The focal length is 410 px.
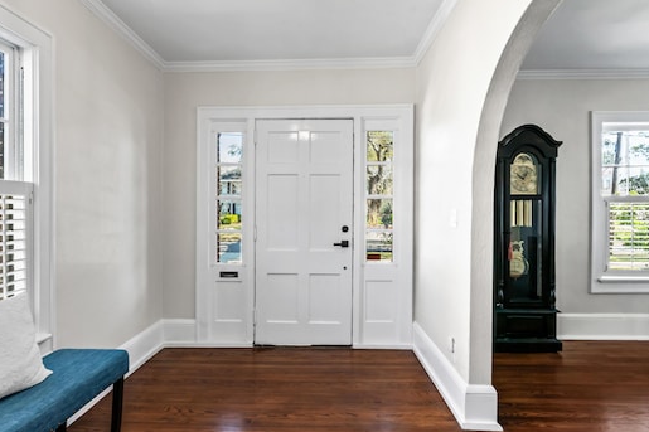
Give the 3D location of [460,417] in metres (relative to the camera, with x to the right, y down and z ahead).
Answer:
(0.80, 1.19, 2.46)

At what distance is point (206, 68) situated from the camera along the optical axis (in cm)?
384

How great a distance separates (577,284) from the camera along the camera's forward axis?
164 inches

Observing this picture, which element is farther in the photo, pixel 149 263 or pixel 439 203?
pixel 149 263

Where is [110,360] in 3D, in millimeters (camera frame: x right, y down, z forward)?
(-1116, 754, 2128)

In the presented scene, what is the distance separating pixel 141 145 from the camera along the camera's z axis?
345 cm

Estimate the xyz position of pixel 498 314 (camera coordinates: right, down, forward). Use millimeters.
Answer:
(1592, 902, 3840)

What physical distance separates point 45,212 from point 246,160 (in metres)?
1.84

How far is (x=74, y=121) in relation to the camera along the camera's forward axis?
2536 mm

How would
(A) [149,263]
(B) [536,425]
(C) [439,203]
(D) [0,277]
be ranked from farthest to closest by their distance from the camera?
1. (A) [149,263]
2. (C) [439,203]
3. (B) [536,425]
4. (D) [0,277]

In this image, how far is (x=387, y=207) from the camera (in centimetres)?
386

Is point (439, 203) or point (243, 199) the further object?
point (243, 199)

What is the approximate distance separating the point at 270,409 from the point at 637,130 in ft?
14.3

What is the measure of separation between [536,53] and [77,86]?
3.61 m

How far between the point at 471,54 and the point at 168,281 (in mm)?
3160

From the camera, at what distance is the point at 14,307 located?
184 cm

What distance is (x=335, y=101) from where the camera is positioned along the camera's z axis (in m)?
3.83

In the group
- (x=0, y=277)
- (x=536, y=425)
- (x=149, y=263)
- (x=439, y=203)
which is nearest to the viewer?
(x=0, y=277)

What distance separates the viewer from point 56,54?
2.37 metres

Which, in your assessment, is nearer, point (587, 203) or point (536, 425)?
point (536, 425)

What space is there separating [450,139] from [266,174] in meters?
1.73

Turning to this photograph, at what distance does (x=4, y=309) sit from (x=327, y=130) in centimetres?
277

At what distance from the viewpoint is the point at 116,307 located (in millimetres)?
3027
